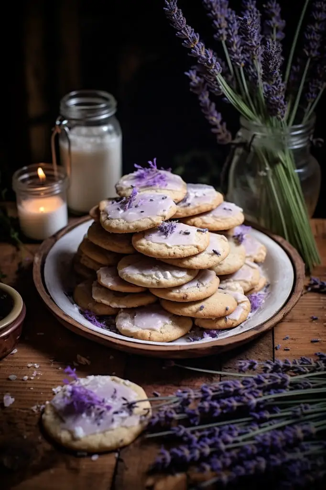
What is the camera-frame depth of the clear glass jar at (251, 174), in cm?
93.1
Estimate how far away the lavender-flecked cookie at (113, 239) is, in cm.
80.2
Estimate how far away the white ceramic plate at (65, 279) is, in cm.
84.4
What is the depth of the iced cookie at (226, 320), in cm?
78.0
